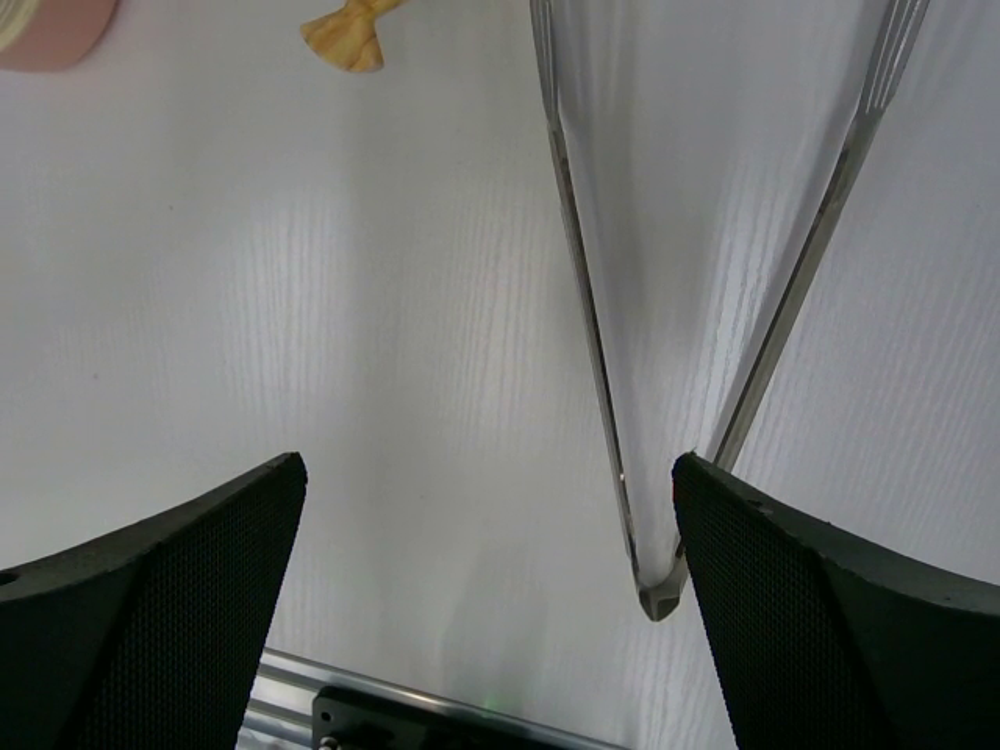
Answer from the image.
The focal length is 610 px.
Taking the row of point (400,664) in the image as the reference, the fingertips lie above it.
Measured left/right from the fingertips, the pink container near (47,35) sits 190mm left.
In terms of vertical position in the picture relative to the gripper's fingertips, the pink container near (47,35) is further up.
